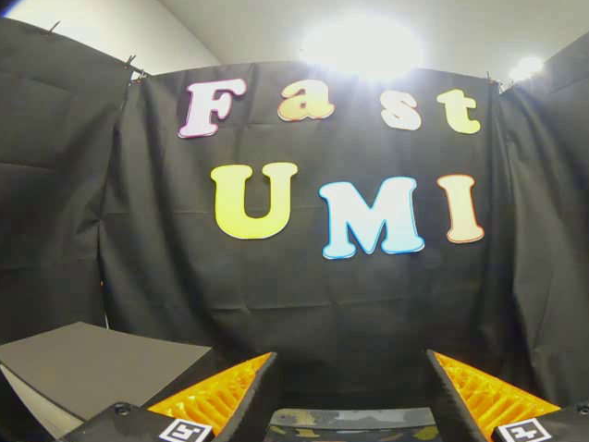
Next: point (202,37) or point (336,104), which is closer to the camera?
Point (336,104).

Next: point (552,110) or point (535,145), which is closer to the camera?
Point (552,110).

Point (329,150) is how far from point (419,381), in inches? No need to be exact.
42 in.

From where this photo was taken, how far away is point (329,150), in inches? No need to be exact.
45 in.

depth from camera for point (400,272)
Report lengths in inches. No need to be exact.
39 in.

